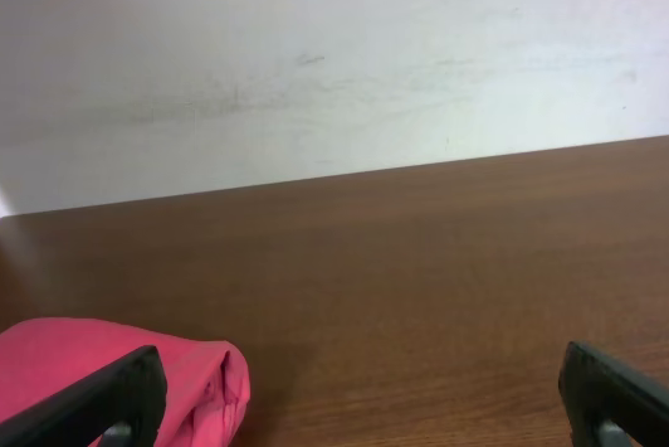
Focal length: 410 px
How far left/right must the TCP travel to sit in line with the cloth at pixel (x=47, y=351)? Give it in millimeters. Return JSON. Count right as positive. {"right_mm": -216}
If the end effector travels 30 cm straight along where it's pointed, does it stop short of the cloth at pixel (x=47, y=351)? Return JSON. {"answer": false}
